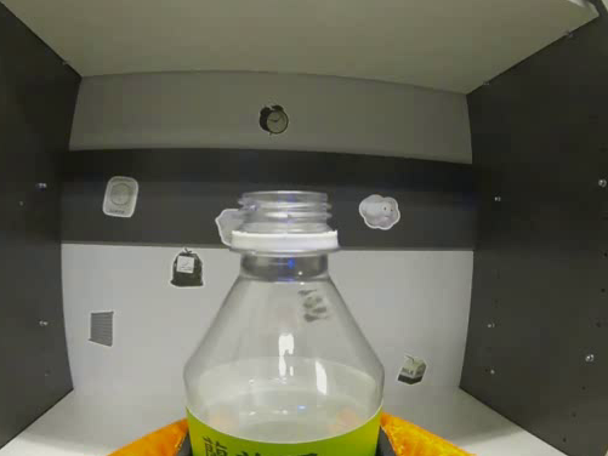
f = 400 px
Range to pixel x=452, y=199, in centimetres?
~43.9 centimetres
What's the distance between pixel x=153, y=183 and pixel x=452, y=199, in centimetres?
~34.2 centimetres
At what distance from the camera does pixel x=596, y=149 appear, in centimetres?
~24.6 centimetres
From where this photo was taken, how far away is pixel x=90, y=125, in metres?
~0.386 metres
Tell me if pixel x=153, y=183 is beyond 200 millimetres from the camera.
Yes
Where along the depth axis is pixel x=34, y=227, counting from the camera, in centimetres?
~31.8 centimetres
